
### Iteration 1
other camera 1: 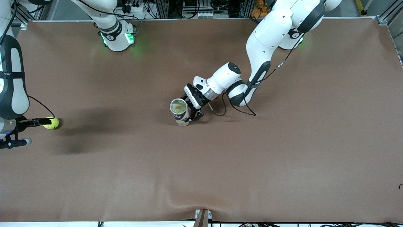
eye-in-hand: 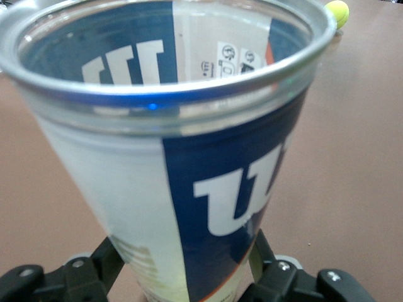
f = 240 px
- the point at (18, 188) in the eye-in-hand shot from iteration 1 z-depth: 26.8cm

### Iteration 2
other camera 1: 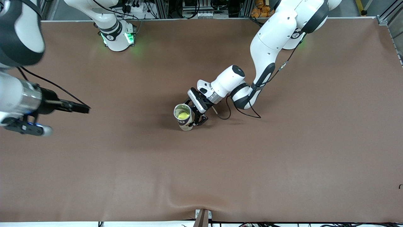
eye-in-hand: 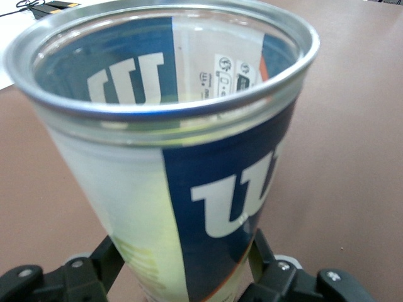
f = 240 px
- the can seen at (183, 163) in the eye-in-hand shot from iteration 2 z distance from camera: 6.4cm
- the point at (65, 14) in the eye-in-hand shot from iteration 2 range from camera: 10.0cm
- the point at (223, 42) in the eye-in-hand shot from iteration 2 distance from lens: 12.7cm
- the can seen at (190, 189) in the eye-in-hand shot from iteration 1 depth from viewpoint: 7.1cm
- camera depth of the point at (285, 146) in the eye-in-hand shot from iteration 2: 33.7cm
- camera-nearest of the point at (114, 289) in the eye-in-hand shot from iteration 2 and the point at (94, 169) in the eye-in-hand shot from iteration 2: the point at (94, 169) in the eye-in-hand shot from iteration 2
